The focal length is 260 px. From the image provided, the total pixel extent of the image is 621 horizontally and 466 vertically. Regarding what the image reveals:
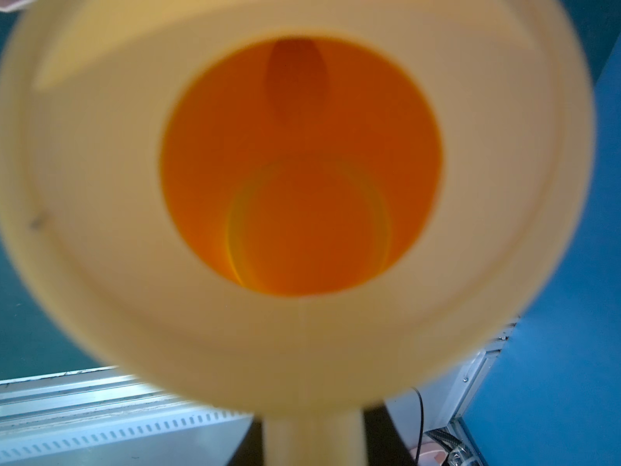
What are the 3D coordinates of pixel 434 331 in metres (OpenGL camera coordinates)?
(0.029, -0.022, -0.063)

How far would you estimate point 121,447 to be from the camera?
387 millimetres

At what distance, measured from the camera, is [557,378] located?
0.374 metres

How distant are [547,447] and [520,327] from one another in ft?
0.553

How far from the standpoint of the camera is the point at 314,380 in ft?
0.200

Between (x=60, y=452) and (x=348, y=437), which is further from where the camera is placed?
(x=60, y=452)

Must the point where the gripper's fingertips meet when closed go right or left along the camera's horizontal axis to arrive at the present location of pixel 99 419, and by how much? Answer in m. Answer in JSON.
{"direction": "left", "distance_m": 0.281}

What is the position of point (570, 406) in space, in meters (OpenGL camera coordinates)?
(0.356, -0.221, -0.363)

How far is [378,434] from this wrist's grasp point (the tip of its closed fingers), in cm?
5.1

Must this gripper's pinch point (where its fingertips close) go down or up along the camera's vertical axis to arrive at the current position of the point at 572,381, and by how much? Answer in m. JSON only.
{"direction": "down", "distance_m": 0.137}

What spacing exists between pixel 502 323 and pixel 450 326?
2.1 centimetres

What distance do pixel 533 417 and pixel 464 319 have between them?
0.534 meters

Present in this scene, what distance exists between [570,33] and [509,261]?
0.882ft

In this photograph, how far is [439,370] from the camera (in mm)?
64

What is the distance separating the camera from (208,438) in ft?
1.376

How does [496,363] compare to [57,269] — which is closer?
[57,269]

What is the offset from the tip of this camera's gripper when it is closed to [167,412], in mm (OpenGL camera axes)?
(-202, -187, -275)

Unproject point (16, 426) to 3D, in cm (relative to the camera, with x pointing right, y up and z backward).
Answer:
(-36.3, -22.2, -32.2)

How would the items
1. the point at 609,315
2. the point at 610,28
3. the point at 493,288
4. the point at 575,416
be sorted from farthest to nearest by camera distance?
the point at 575,416 → the point at 609,315 → the point at 610,28 → the point at 493,288

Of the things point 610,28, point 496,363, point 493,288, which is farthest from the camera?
point 496,363

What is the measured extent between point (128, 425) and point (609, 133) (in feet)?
2.177

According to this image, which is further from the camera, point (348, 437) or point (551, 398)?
point (551, 398)

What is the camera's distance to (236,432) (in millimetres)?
424

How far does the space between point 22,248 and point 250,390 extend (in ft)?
0.217

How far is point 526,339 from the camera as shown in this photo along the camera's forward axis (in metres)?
0.410

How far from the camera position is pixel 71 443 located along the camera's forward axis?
0.359 meters

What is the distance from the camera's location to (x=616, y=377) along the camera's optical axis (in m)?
0.310
